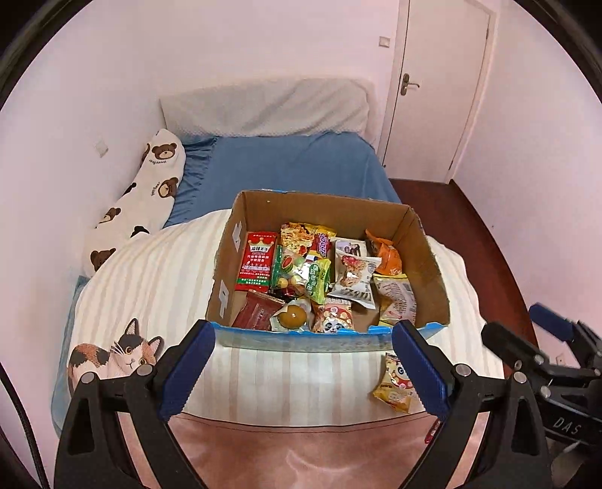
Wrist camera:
Ranking the spot at pixel (253,104) and the spot at pixel (129,116) by distance from the camera, which comes out farther? Return JSON. Answer: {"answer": "spot at pixel (253,104)"}
which of the spot at pixel (189,190) and the spot at pixel (466,108) does the camera see from farther away
Return JSON. Answer: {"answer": "spot at pixel (466,108)"}
What's the length of the vector from the spot at pixel (253,104) to the spot at pixel (398,160)? [m] Return JSON. Answer: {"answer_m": 1.2}
Given the spot at pixel (430,136) and the spot at pixel (292,374), return the one farther from the camera. Return JSON. Answer: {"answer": "spot at pixel (430,136)"}
Tell me how far into the scene the spot at pixel (398,160) sits, measured from the camera. [m] Return JSON. Answer: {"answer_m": 1.7}
